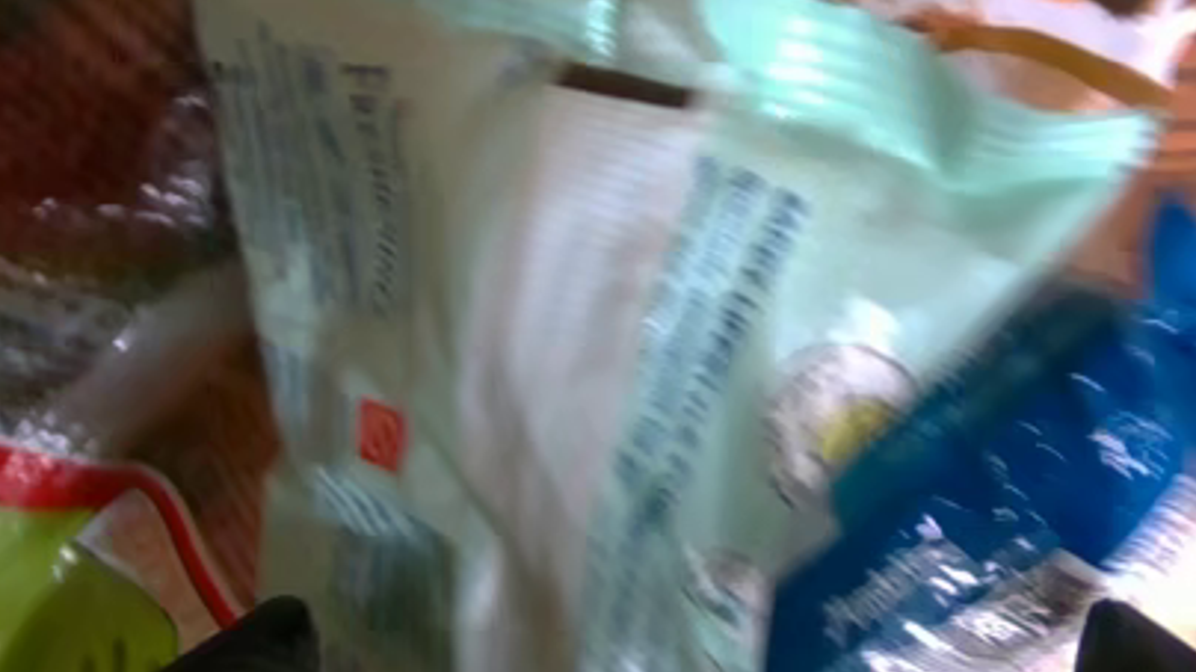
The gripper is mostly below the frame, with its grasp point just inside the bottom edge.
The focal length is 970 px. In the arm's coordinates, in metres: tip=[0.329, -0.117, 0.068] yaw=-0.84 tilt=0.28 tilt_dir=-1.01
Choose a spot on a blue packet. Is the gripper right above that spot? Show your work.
Blue packet: at (1031, 489)
Spot straight below the gripper: (551, 299)
Gap right in the picture ≈ 0.033 m
Gap up in the picture ≈ 0.017 m (measured parallel to the ground, though from here the point appears below the landing spot)
Picture right, in the arm's axes = (cos(yaw), sin(yaw)) = (cos(-0.84), sin(-0.84)) = (0.667, -0.745)
Picture up, in the arm's axes = (-sin(yaw), cos(yaw)) = (0.745, 0.667)
Move = gap right * picture right + gap up * picture up = 0.033 * (0.667, -0.745) + 0.017 * (0.745, 0.667) = (0.035, -0.013) m
Target = tip + move = (0.329, -0.117) + (0.035, -0.013) = (0.364, -0.130) m
Length of the move = sqrt(0.035^2 + (-0.013)^2) = 0.037 m
Lined up (within 0.02 m)? 0.037 >= 0.02, so no
